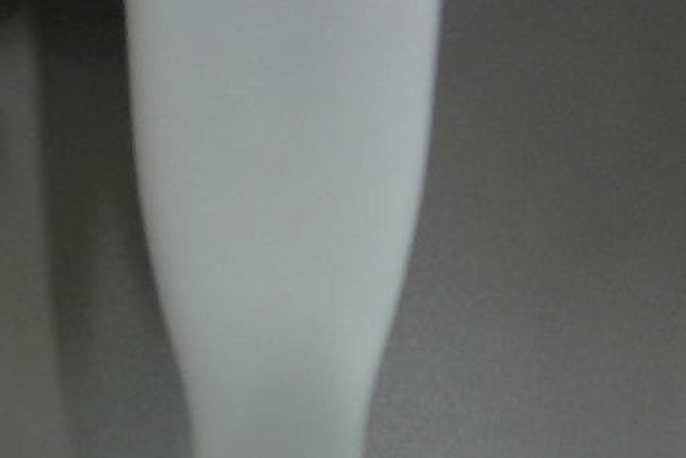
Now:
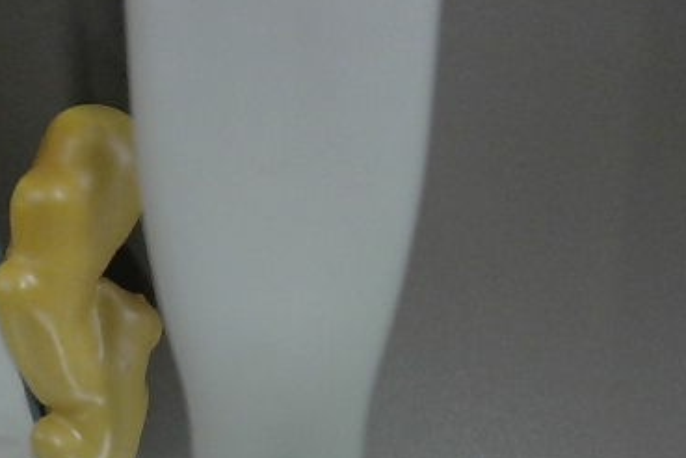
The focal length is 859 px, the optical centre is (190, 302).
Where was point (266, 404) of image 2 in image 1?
moved
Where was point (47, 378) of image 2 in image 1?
moved
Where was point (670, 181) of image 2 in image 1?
out of view
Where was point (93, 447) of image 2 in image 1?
moved
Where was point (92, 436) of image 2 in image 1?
moved
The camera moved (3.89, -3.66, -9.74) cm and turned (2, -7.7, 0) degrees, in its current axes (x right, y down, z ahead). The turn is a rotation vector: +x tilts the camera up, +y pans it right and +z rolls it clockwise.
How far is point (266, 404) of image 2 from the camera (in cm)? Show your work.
In image 1: it moved, so can't triangulate
Depth ≈ 17.8 cm
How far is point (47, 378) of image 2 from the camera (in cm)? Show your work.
In image 1: it moved, so can't triangulate
Depth ≈ 24.3 cm
